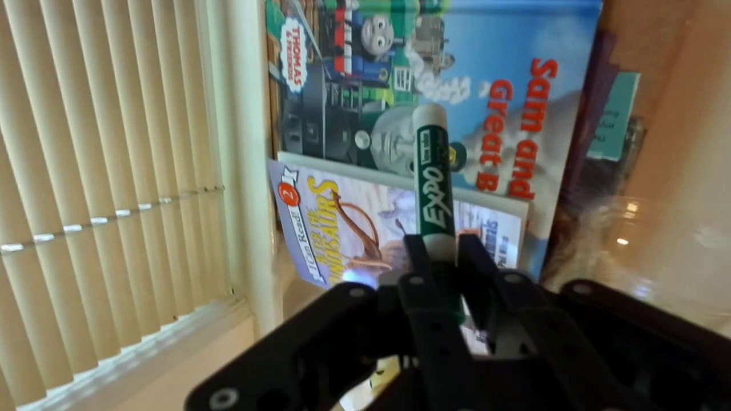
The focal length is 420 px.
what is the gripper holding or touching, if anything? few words a green and white Expo marker
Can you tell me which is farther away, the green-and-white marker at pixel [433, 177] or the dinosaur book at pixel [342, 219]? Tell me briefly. I think the dinosaur book.
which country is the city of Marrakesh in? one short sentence Marrakesh is in Morocco.
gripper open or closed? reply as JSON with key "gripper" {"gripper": "closed"}
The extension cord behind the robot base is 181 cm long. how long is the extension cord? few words 181 cm
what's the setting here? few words indoors, near a window with blinds
